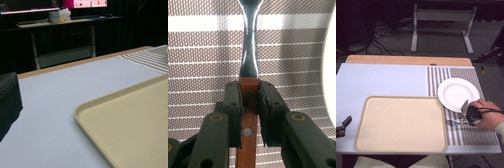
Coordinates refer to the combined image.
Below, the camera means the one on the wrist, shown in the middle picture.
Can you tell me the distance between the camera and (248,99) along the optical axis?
9.7cm

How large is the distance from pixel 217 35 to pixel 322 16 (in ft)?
0.289

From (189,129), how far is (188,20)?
101 mm

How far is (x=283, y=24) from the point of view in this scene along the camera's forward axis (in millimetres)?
128

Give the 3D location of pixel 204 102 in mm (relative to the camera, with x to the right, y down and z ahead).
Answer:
(-45, 17, 138)

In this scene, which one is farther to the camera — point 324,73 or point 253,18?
point 324,73

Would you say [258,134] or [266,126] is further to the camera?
[258,134]

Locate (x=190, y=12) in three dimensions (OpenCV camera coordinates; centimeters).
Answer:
(-4.6, -5.4, 11.0)

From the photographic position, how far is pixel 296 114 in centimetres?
7.5

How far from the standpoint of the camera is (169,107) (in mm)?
133

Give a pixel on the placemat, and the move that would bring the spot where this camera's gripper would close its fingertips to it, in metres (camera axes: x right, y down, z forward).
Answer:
(192, 66), offset (-0.046, -0.021, 0.012)

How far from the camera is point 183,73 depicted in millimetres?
125

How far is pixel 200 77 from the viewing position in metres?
0.129

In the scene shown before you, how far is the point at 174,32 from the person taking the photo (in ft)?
0.368

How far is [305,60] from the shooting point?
0.470 feet

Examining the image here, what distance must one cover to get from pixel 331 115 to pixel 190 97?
0.118 metres

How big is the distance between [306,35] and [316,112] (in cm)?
8.0

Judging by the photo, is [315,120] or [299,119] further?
[315,120]
